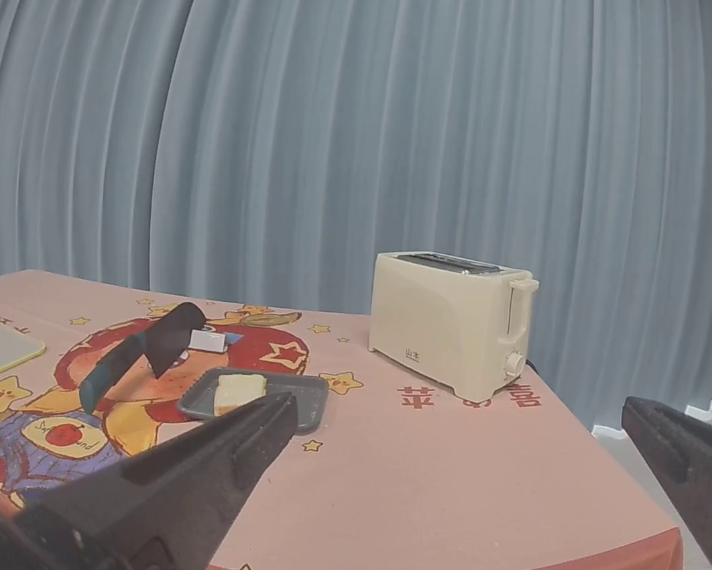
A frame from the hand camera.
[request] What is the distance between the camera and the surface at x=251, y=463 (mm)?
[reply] 86
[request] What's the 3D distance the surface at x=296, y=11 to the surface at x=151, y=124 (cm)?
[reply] 66.6
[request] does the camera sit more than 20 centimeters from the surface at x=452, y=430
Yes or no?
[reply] yes
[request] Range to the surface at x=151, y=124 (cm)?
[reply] 118.2
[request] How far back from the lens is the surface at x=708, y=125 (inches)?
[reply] 35.8
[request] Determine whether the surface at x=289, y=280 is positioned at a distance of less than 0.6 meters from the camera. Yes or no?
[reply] no
